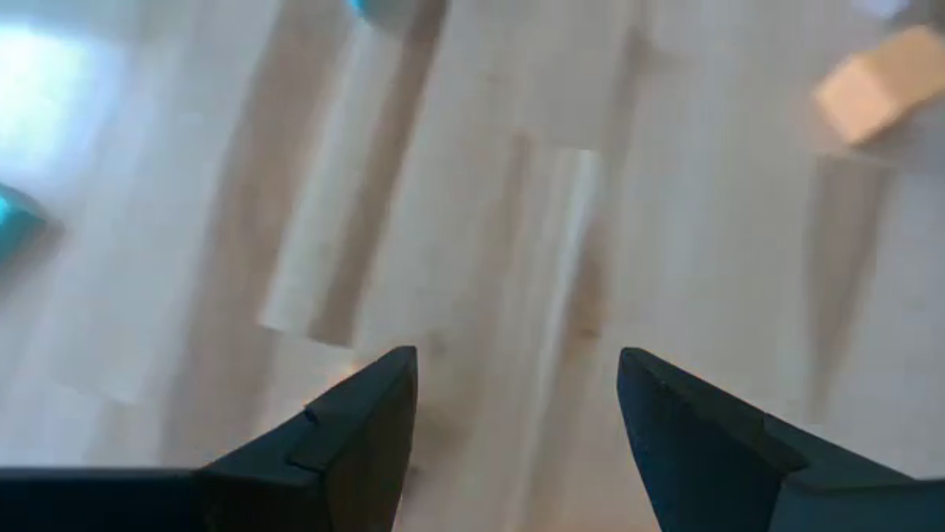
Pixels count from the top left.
> In a 1x2 grid whose cells are indexed by decreasing x, which cell contains the orange cube at x=891, y=78, column 1 or column 0?
Column 0
> From which side should air be blown at the orange cube at x=891, y=78 to move it away from the photo's middle, left or right?
Left
> Compared with the right side of the image, does the left side show less or more of the teal bar block at x=11, y=220?
More
